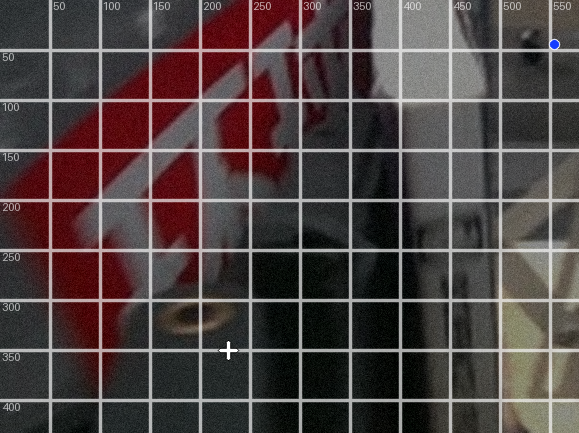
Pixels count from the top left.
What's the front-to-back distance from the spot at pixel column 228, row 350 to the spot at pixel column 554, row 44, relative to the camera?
Depth difference is 2.18 metres.
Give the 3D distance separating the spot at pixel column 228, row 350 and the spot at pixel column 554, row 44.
I get 2.36 metres.
